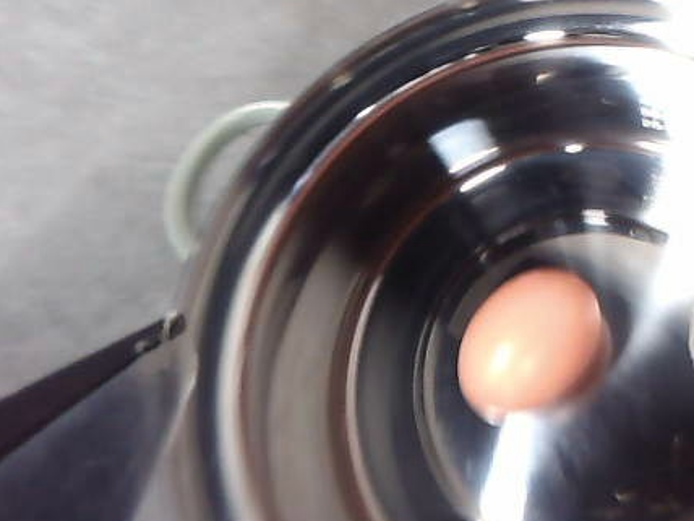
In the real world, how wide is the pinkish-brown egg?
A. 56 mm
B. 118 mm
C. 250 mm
A

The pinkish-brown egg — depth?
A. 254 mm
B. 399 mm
A

